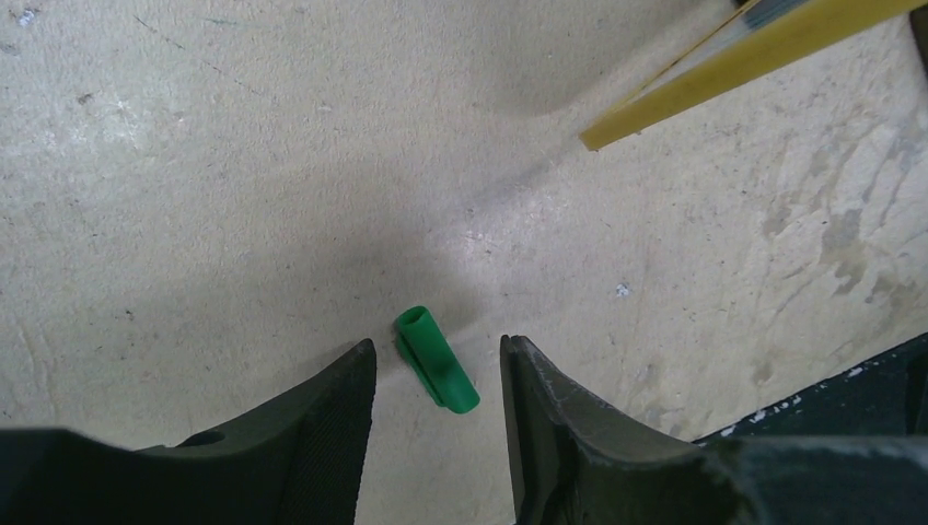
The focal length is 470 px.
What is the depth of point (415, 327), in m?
0.152
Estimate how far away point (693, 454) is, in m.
0.040
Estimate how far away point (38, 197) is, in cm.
11.4
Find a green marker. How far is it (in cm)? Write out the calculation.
Location: (424, 347)
Edges: (417, 373), (452, 352)
Apparent span = sqrt((452 - 417)**2 + (373 - 352)**2) = 41 px
Actual span ~ 1.4 cm
Distance = focal length * actual span / apparent span = 470 * 1.4 / 41 = 16.0 cm
